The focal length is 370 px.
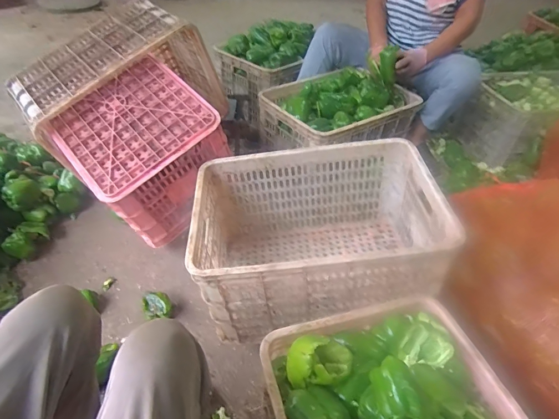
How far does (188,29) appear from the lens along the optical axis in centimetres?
115.5

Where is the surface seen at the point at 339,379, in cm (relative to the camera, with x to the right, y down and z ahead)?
(9.4, 26.6, 57.5)

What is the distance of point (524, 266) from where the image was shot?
2.991 ft

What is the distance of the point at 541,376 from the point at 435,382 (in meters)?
0.370

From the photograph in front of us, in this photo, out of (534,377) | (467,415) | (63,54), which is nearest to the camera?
(467,415)

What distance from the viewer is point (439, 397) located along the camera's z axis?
578mm

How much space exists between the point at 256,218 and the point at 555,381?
0.818 m

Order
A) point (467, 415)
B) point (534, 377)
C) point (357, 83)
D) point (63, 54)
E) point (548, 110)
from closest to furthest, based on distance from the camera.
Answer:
point (467, 415) < point (534, 377) < point (63, 54) < point (357, 83) < point (548, 110)

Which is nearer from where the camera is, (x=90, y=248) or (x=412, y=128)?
(x=90, y=248)

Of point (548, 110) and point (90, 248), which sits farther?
point (548, 110)

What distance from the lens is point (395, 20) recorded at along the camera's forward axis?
63.54 inches

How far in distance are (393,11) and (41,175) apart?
1.569 meters

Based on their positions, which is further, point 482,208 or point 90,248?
point 90,248

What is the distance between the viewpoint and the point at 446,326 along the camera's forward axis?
70.8cm

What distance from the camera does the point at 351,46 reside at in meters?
1.670

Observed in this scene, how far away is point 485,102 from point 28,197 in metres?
2.024

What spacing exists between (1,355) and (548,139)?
77.50 inches

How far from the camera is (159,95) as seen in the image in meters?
1.012

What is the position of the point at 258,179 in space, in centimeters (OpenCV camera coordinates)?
(-5.8, -8.2, 102.3)

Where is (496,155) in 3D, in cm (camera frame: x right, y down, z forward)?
(109.3, -27.2, 185.9)

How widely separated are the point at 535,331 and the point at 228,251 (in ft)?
2.563

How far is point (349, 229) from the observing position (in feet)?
3.875

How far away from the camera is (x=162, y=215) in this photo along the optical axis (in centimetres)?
106.0
